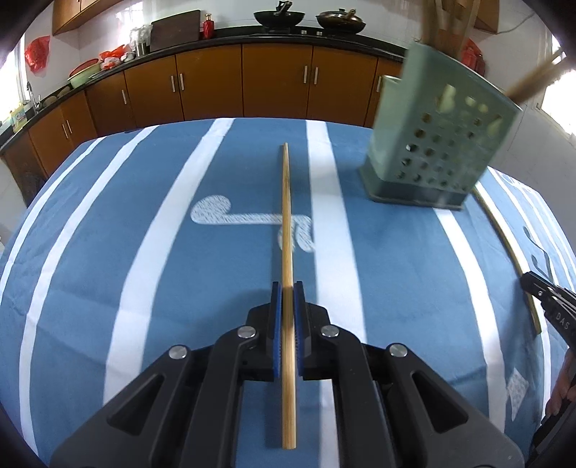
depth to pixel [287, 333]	10.9 centimetres
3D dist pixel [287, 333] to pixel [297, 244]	6.6 centimetres
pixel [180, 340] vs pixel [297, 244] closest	Pixel [180, 340]
